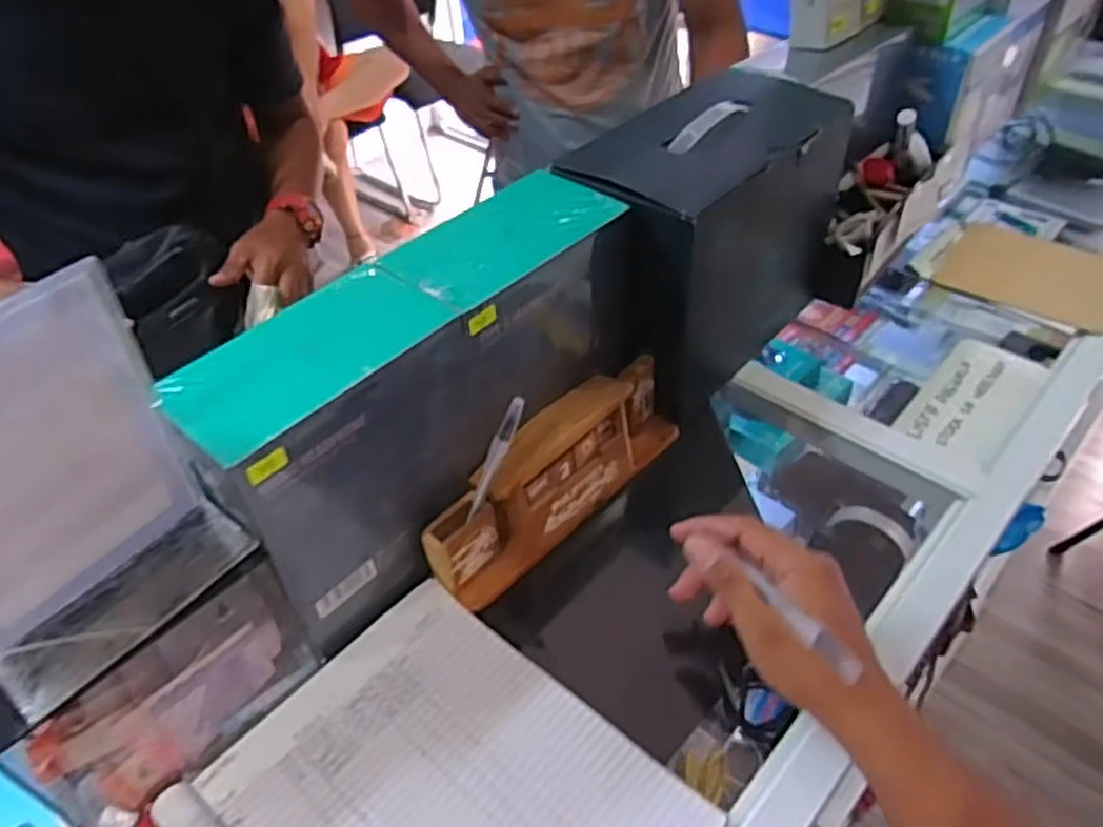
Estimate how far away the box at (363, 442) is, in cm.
55.4
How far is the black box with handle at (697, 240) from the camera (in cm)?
66.9
